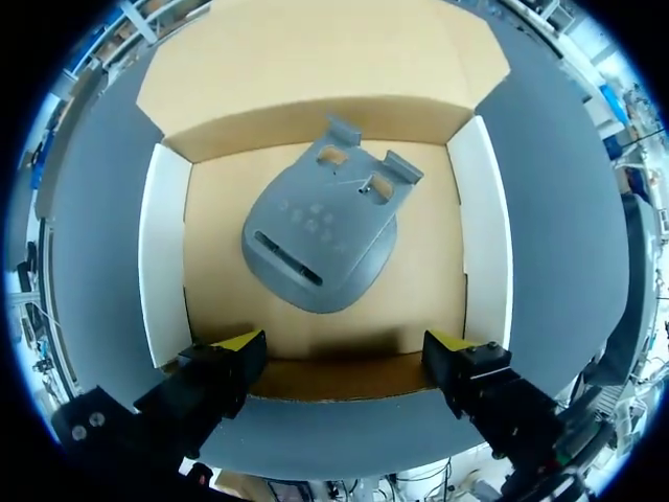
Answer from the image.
For my lab report, what is the width of the grey metal phone stand? Roughly is fine. Say it as you would aloud. Eighty-two millimetres
Tell me the distance between the camera and the cardboard box. Roughly is fine. Say it as you would aloud. One hundred eight millimetres
what depth is the grey metal phone stand at
Roughly is fine. Say it as you would aloud. One hundred twelve millimetres
